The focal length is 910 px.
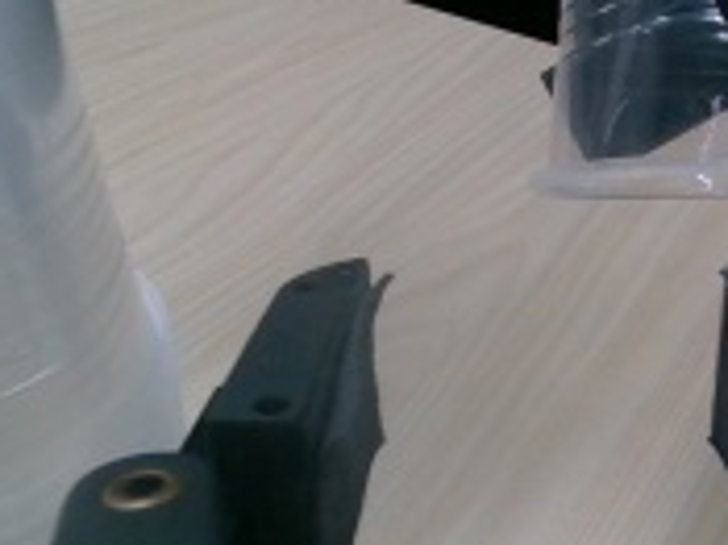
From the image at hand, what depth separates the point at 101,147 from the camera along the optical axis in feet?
1.324

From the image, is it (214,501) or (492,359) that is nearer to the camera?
(214,501)

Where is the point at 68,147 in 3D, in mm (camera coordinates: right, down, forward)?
(-40, -17, 129)

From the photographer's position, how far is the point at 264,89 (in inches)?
17.78

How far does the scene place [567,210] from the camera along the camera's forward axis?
0.368 metres

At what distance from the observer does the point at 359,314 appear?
0.096m

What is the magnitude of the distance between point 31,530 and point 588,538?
149 mm

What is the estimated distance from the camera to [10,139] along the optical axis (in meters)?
0.120

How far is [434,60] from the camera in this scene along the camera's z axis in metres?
0.486

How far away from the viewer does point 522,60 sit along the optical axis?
0.491 meters

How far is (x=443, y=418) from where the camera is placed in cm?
27.2

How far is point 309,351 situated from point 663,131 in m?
0.066

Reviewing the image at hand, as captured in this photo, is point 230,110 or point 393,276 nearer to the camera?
point 393,276

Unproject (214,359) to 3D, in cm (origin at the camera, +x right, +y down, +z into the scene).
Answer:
(-4.6, 2.8, 29.2)

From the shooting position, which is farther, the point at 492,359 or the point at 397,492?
the point at 492,359

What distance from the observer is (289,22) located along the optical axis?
0.523m

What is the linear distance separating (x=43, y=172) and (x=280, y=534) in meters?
0.069

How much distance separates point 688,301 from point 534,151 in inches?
4.60

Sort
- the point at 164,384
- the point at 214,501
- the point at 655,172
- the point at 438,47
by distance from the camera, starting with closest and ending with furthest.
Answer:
the point at 214,501, the point at 655,172, the point at 164,384, the point at 438,47

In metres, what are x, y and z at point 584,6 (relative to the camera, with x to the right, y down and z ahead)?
(0.034, -0.040, 0.134)

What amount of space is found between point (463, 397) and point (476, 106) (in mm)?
206

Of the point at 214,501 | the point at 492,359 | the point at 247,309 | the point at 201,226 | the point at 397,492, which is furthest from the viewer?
the point at 201,226

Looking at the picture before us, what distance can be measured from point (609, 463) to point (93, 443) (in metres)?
0.163
